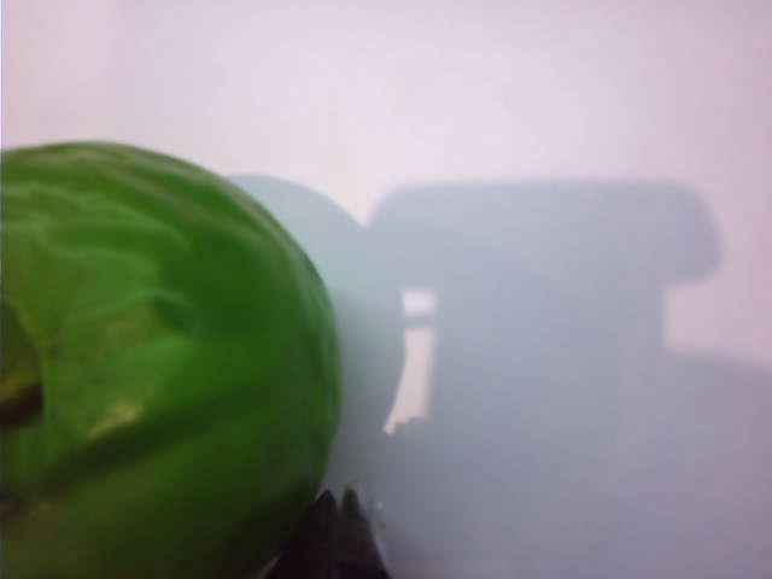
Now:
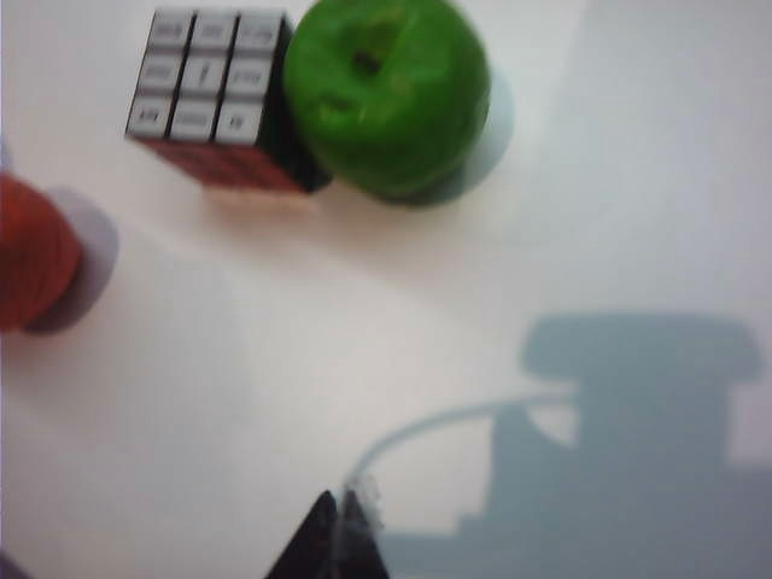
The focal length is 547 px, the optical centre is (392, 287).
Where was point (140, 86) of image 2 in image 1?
out of view
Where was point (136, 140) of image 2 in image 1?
out of view
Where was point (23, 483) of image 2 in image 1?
out of view
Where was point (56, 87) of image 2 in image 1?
out of view
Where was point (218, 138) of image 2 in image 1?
out of view
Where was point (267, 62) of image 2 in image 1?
out of view
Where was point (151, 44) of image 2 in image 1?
out of view
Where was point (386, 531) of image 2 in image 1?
out of view
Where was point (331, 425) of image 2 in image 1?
out of view
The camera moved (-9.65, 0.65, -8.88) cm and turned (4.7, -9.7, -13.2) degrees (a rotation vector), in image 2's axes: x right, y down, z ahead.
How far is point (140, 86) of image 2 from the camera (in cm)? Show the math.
Match in image 1: out of view, so can't triangulate
Estimated depth ~ 21.7 cm
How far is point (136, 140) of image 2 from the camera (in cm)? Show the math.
Match in image 1: out of view, so can't triangulate
Estimated depth ~ 21.8 cm
